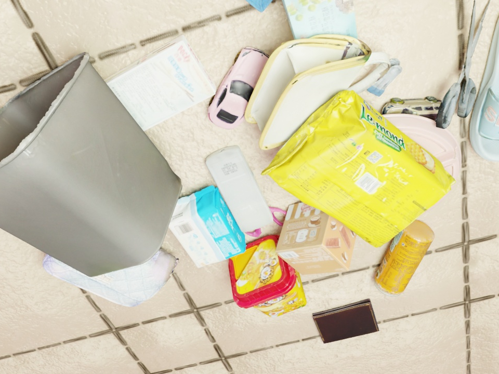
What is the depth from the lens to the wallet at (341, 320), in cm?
98.8
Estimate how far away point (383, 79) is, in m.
0.650
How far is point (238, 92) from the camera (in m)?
0.634
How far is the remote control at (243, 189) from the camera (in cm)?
75.4
